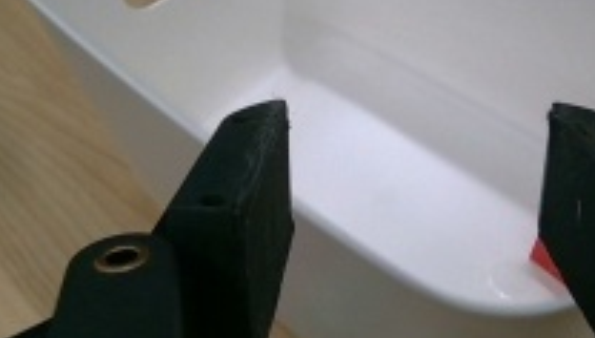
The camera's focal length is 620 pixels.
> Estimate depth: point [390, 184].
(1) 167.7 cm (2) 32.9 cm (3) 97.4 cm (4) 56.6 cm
2
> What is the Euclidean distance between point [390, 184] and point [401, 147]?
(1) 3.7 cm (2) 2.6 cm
2
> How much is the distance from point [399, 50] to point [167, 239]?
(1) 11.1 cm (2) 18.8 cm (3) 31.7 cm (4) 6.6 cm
3
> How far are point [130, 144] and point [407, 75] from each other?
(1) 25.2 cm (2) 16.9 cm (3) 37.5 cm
2
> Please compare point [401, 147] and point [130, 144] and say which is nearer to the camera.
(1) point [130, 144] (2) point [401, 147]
1
